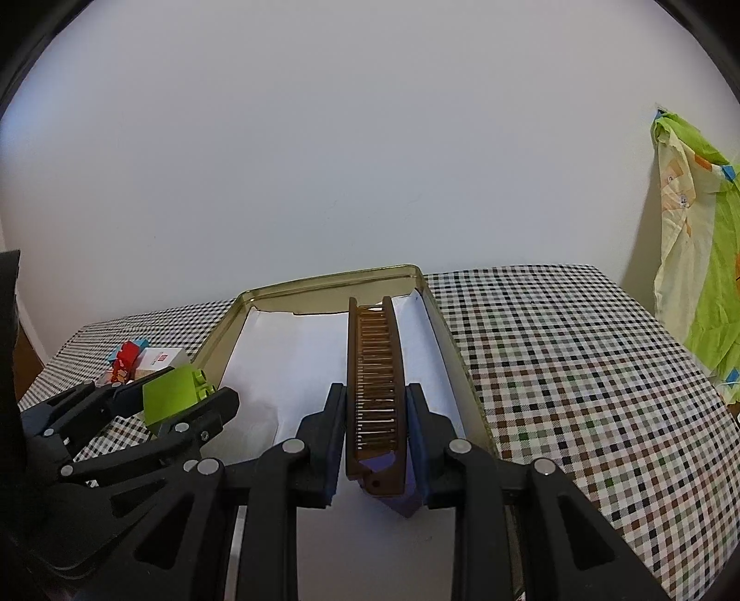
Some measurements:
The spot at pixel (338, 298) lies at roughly 12.1 in from the camera.
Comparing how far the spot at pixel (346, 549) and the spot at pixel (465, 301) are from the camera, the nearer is the spot at pixel (346, 549).
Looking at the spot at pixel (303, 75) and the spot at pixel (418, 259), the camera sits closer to the spot at pixel (303, 75).
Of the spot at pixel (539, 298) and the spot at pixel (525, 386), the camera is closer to the spot at pixel (525, 386).
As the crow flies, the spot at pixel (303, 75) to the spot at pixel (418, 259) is 11.7 in.
